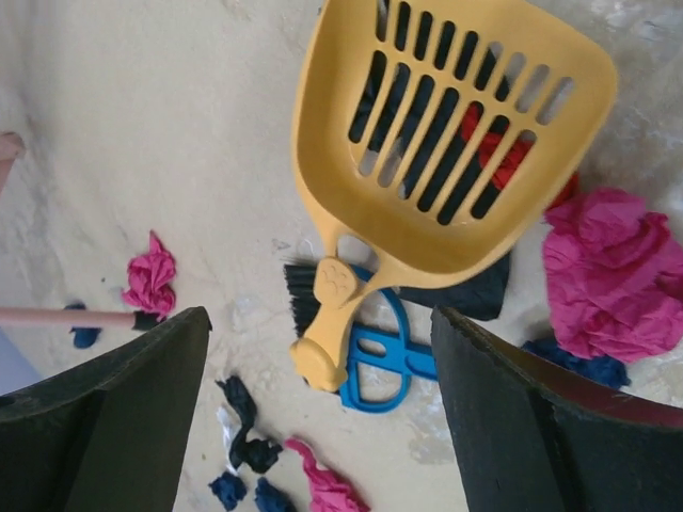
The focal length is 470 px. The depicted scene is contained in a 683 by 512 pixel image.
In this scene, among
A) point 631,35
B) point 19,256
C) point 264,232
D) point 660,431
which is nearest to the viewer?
point 660,431

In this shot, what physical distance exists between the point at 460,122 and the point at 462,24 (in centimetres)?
3.4

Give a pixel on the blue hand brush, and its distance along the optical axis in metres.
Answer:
(378, 357), 0.284 metres

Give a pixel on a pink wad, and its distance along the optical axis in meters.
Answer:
(617, 273), 0.164 meters

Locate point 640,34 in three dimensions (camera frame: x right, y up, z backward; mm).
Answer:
(102, 76, -162)

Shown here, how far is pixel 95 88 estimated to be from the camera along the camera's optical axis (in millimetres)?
324

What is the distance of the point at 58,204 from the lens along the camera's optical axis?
0.42 m

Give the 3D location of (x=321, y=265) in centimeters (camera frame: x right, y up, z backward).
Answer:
(-0.9, -0.4, -21.4)

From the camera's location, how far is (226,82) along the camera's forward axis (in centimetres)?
26.2

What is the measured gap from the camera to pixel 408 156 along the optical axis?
0.641 ft

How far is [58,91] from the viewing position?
35.0 centimetres

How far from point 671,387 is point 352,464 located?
0.22 metres

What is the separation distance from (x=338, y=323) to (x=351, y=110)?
11.2 centimetres

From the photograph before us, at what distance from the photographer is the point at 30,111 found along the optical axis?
38.2 cm

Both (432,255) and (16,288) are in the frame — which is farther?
(16,288)

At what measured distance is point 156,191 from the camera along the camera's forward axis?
1.107 ft

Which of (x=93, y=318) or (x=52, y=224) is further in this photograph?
(x=52, y=224)

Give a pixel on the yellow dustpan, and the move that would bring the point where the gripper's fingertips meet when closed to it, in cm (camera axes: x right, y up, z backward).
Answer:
[441, 138], offset (4.8, 7.5, -3.8)

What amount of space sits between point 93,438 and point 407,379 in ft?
0.74

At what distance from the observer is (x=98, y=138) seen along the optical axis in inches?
13.65
